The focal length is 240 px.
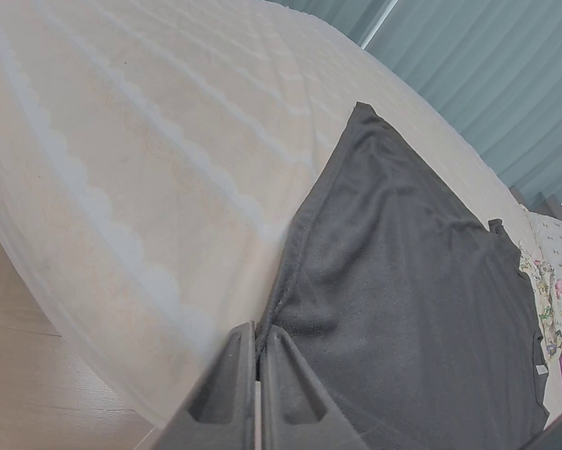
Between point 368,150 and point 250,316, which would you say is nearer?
point 250,316

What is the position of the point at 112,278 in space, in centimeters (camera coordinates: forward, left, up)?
(10.2, 8.2, -2.8)

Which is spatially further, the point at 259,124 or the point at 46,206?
the point at 259,124

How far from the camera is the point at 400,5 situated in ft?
3.37

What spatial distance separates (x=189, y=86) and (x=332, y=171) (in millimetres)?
157

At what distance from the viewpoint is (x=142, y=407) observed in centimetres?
9.7

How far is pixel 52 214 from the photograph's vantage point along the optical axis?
99 mm

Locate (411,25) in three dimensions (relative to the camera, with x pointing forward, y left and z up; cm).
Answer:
(107.8, -81.9, 116.0)

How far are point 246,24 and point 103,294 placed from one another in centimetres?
53.4

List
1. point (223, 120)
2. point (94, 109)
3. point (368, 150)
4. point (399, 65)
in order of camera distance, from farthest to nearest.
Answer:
point (399, 65)
point (368, 150)
point (223, 120)
point (94, 109)

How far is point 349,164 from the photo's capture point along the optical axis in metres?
0.23

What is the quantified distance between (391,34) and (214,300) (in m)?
1.75

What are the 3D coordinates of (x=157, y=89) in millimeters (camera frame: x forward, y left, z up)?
(175, 106, 118)

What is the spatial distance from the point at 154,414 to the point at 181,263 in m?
0.08

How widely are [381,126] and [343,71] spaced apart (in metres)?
0.27

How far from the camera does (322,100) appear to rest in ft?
1.06

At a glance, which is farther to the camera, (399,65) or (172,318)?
(399,65)

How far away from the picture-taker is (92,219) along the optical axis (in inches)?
4.20

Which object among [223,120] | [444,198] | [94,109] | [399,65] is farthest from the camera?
[399,65]

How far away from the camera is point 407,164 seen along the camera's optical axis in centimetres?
30.4

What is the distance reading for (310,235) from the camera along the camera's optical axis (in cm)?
15.0

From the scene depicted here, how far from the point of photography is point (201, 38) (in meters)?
0.27

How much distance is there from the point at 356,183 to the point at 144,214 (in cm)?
17.1
